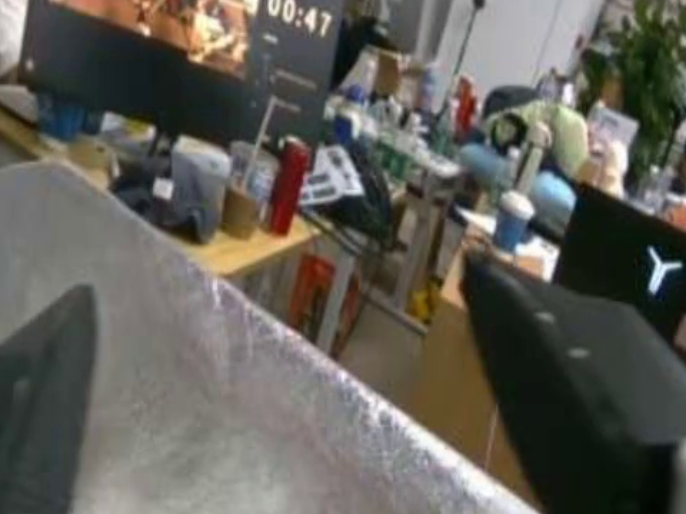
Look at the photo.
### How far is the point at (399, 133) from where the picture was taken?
About 2.40 m

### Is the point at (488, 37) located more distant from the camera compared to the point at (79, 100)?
Yes

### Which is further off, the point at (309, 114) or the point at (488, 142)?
The point at (488, 142)

